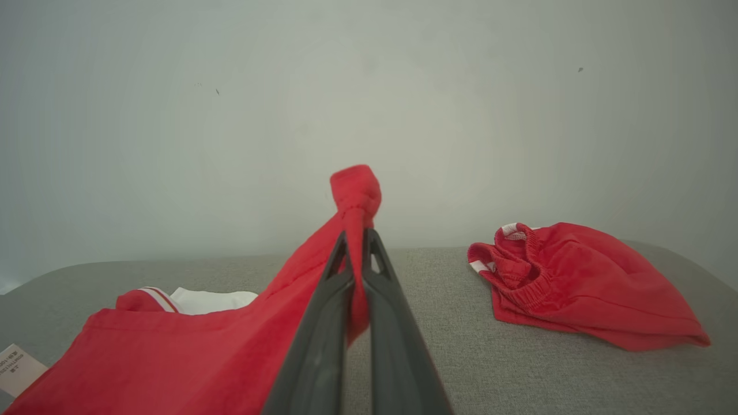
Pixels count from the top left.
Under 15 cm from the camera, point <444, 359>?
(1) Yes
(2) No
2
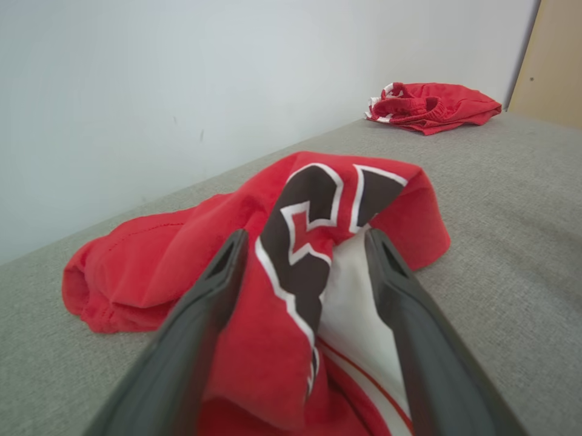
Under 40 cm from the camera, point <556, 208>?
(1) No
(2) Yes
2
